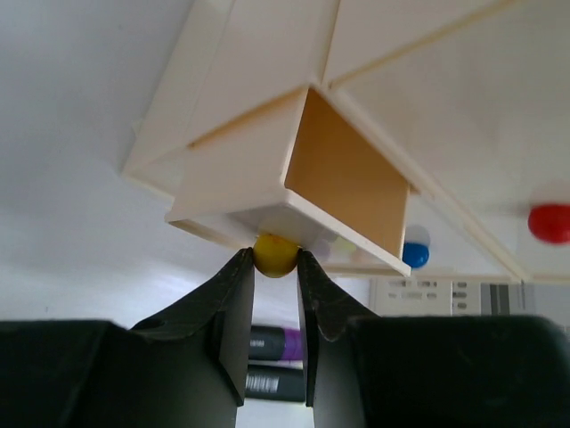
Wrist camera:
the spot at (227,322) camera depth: 92 millimetres
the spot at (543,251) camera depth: 188 millimetres
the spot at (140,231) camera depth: 222 millimetres
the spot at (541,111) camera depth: 96 millimetres
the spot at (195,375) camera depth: 63 millimetres
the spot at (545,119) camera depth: 98 millimetres
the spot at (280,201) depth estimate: 96 millimetres
